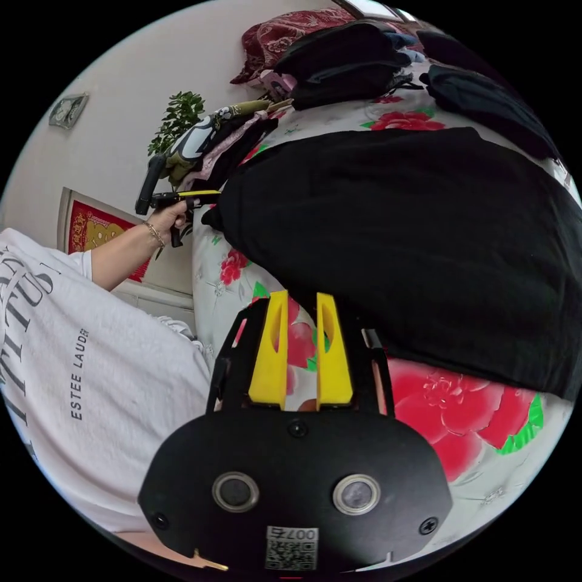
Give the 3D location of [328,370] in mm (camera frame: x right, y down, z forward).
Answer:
(16, 31, 68)

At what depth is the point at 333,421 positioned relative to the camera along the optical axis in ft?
0.149

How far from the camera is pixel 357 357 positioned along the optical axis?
72mm

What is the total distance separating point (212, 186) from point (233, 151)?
13.5cm

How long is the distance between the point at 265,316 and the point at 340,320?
0.140 ft

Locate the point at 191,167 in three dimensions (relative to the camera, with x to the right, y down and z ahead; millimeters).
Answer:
(-274, -356, 336)

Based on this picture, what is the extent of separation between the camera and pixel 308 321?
0.171m

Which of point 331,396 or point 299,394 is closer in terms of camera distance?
point 331,396

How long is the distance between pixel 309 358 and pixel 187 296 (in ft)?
7.085

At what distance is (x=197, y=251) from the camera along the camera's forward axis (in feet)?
1.292

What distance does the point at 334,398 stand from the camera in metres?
0.058

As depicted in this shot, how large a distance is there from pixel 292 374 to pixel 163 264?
6.343ft

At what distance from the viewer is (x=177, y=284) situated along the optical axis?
67.53 inches

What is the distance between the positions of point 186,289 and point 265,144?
190.8 cm

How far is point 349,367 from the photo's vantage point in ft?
0.226

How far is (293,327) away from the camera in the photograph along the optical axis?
180 mm

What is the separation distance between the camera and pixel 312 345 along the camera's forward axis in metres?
0.163

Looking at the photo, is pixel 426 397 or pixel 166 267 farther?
pixel 166 267

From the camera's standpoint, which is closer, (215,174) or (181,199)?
(181,199)

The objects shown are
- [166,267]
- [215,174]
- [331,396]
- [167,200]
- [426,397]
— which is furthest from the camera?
[166,267]

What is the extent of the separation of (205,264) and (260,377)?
1.119ft

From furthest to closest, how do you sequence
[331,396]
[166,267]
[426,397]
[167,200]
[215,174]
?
[166,267] > [215,174] > [167,200] > [426,397] > [331,396]

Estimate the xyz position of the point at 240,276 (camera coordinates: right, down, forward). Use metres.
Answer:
(-0.081, -0.033, 0.259)
